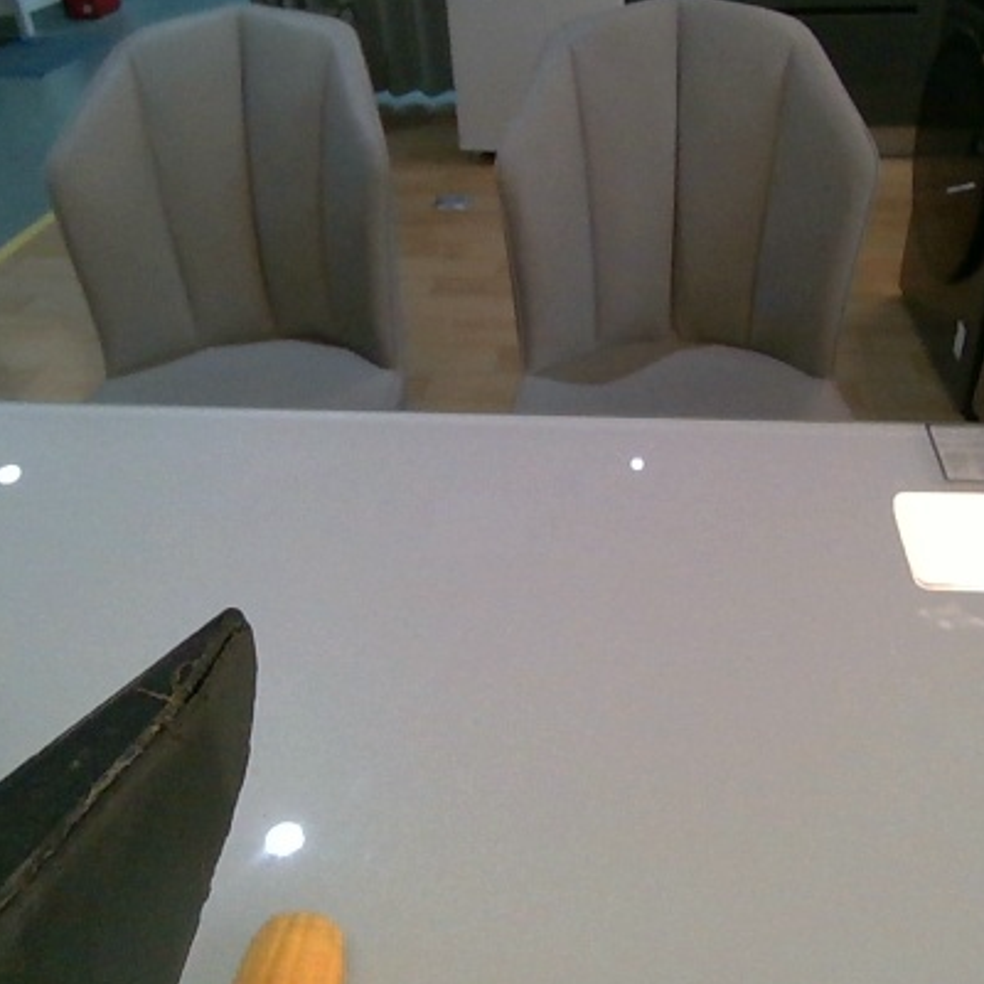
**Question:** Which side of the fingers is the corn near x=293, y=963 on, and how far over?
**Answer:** Left 11.8 centimetres

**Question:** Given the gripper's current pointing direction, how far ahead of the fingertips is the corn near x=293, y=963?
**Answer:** Approx. 14.7 centimetres

